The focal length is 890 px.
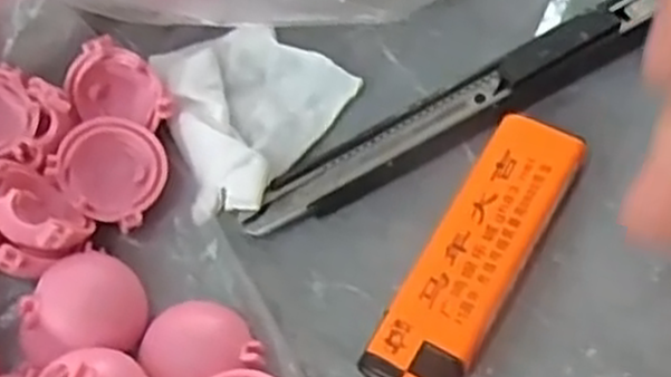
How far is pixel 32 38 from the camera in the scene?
0.262 meters

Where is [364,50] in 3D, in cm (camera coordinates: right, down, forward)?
(0.9, -4.2, 26.9)

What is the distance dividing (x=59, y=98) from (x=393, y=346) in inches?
4.58

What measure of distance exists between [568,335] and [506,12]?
10.5cm

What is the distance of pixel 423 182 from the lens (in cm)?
24.7

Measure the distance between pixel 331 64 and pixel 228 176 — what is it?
4.9 cm

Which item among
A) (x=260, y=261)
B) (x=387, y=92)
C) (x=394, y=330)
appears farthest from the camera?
(x=387, y=92)

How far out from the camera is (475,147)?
0.250 meters

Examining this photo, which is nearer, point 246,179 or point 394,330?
point 394,330

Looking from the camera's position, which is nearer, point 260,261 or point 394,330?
point 394,330

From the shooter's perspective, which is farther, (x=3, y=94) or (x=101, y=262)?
(x=3, y=94)

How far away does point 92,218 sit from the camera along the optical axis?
241 millimetres

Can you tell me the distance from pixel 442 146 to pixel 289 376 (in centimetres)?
7.7

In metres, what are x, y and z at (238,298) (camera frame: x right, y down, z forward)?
(-0.026, 0.029, 0.233)

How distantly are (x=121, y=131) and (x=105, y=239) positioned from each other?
0.031 meters

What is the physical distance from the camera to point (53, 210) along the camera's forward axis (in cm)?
24.5

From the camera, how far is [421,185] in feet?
0.809

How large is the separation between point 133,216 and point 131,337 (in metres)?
0.033

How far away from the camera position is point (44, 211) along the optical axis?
0.802 feet

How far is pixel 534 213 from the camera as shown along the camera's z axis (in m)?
0.225

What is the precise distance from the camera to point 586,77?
0.255m

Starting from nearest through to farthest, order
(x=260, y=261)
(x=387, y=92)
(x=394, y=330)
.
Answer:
(x=394, y=330)
(x=260, y=261)
(x=387, y=92)

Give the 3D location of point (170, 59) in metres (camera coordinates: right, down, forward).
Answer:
(-0.050, -0.039, 0.269)
